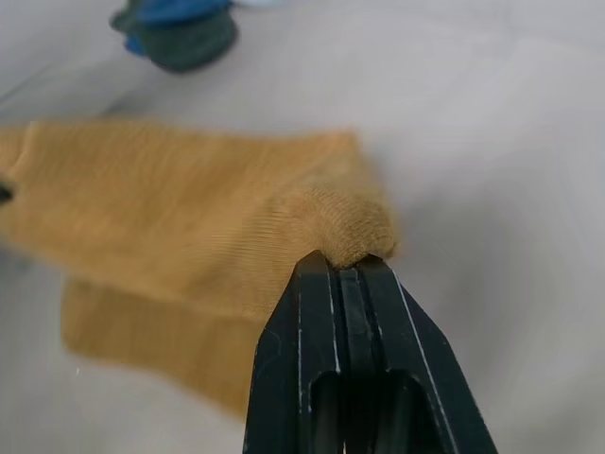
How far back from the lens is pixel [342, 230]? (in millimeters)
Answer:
Around 85 millimeters.
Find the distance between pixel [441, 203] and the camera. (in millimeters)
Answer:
Around 177 millimeters.
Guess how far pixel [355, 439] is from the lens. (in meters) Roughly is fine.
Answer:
Around 0.06 meters.
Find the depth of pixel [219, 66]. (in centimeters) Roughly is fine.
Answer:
Around 29 centimeters.
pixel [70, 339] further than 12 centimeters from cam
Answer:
Yes.
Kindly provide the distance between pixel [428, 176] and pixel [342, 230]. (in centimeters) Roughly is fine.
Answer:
Around 12 centimeters.
